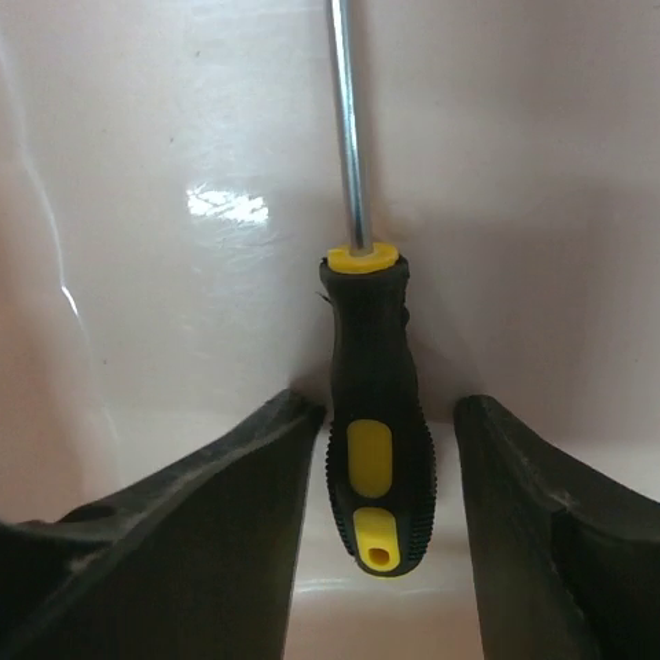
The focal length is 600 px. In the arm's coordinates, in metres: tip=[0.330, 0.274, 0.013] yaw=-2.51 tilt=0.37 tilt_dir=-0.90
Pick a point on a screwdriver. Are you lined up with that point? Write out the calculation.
Screwdriver: pixel (374, 399)
Spot straight below the gripper: (383, 402)
Gap right in the picture ≈ -0.001 m
Gap up in the picture ≈ 0.016 m
Picture right, in the arm's axes = (cos(yaw), sin(yaw)) = (cos(-2.51), sin(-2.51)) = (-0.807, -0.590)
Picture up, in the arm's axes = (-sin(yaw), cos(yaw)) = (0.590, -0.807)
Move = gap right × picture right + gap up × picture up = -0.001 × (-0.807, -0.590) + 0.016 × (0.590, -0.807) = (0.010, -0.012) m
Goal = tip + move = (0.330, 0.274) + (0.010, -0.012) = (0.340, 0.262) m
Length of the move = √(0.010² + (-0.012)²) = 0.016 m
Lined up (within 0.02 m)? 0.016 < 0.02, so yes
